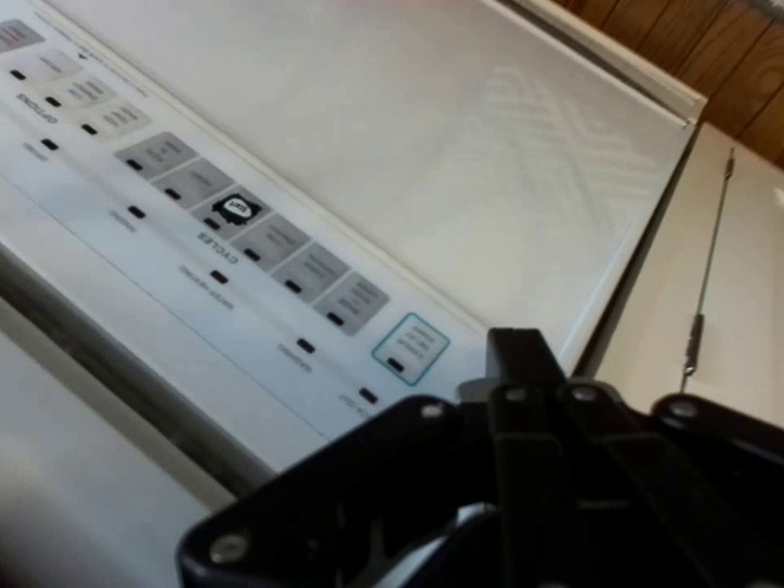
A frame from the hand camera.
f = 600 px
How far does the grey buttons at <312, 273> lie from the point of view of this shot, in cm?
About 20.6cm.
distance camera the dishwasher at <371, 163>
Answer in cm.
About 28.2cm.
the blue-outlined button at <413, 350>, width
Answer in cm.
About 1.8cm.
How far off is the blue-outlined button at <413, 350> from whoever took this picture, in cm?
About 20.0cm.
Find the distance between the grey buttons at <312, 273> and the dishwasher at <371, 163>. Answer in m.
About 0.094m.
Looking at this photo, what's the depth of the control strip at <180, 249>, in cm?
About 19.4cm.
